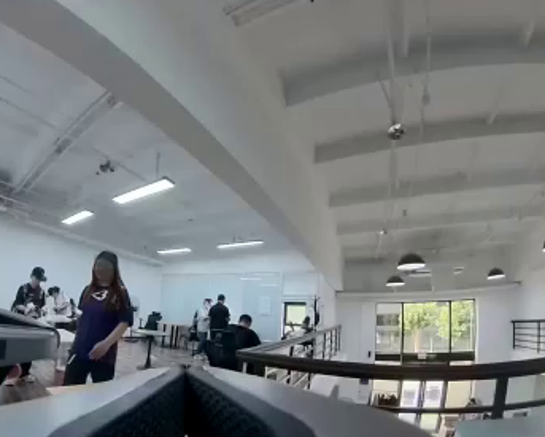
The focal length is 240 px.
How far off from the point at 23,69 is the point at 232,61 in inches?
94.11

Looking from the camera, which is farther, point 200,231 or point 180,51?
point 200,231

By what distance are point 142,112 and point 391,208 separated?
18.803 ft

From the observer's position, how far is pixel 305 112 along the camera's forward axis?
3.420 m

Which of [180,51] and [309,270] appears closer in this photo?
[180,51]

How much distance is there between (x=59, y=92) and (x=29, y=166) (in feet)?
7.862

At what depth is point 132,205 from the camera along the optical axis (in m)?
5.582

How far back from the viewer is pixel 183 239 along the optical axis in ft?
22.287

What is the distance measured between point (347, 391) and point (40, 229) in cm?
1125.4

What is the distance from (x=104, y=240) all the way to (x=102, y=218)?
678mm

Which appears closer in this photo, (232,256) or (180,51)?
(180,51)

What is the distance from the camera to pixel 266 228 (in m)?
6.924

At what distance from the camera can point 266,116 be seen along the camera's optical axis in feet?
7.665

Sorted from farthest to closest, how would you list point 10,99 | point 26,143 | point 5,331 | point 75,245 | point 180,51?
1. point 75,245
2. point 26,143
3. point 10,99
4. point 180,51
5. point 5,331

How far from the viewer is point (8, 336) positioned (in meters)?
0.095

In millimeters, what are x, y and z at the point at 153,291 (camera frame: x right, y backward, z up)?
(-3415, -6219, -2138)

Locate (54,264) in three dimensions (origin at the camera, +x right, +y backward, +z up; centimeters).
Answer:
(-572.8, -459.8, -110.4)

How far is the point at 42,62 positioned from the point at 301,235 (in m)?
3.599

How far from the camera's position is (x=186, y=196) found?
543.4cm

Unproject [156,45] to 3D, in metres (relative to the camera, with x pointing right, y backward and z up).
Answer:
(-0.478, -0.955, 0.854)

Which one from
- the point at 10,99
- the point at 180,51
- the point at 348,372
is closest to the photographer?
the point at 180,51

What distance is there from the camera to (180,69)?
110.6cm

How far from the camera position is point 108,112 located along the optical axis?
8.202 feet
